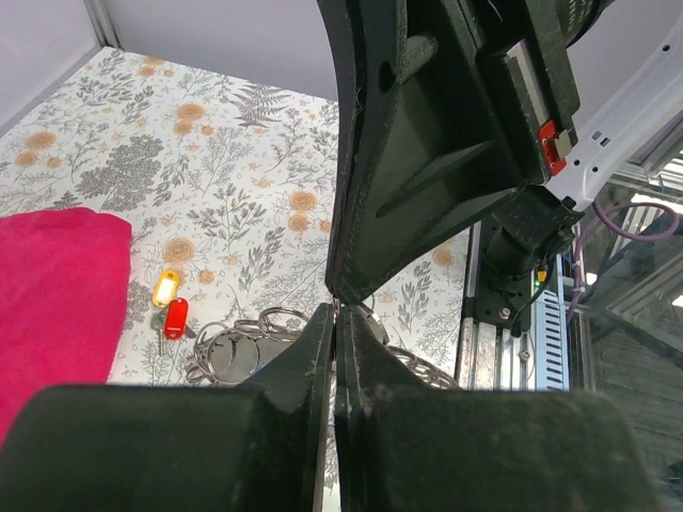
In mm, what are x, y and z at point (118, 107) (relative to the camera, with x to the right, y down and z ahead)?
(-368, -253, 672)

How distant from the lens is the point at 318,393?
74 mm

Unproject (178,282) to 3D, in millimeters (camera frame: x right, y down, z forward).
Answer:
(-201, 25, 504)

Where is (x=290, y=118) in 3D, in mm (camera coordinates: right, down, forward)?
(-89, -240, 697)

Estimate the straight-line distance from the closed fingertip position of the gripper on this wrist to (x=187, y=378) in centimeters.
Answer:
35.2

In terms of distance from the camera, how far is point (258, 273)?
52.3 centimetres

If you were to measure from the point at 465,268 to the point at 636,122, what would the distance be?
25.0 centimetres

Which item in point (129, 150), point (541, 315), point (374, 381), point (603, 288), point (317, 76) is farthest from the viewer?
point (317, 76)

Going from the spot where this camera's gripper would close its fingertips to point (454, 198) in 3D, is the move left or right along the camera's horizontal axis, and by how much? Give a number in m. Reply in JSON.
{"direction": "right", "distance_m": 0.046}

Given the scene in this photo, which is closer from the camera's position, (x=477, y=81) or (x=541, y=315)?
(x=477, y=81)

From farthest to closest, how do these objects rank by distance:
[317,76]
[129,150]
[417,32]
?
[317,76] > [129,150] > [417,32]

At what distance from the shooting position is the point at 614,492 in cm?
2.8

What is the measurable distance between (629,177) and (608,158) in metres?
0.38

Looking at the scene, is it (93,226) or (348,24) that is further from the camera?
(93,226)

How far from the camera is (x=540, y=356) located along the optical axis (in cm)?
49.9

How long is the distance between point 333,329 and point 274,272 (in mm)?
419

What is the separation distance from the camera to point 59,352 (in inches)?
16.89

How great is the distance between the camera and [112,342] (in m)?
0.45

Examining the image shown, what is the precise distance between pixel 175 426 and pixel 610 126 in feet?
1.58

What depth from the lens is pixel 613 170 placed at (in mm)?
416

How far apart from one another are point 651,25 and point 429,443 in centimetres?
78.0

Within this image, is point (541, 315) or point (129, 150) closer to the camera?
point (541, 315)

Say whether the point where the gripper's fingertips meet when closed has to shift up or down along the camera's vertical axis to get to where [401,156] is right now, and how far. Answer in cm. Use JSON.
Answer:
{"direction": "up", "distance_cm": 5.5}

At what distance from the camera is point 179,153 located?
24.67 inches

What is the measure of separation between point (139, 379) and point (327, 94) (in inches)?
23.13

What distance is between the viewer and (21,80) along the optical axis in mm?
654

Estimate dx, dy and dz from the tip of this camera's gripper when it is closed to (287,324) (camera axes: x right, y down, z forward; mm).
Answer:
(-62, 56, 339)
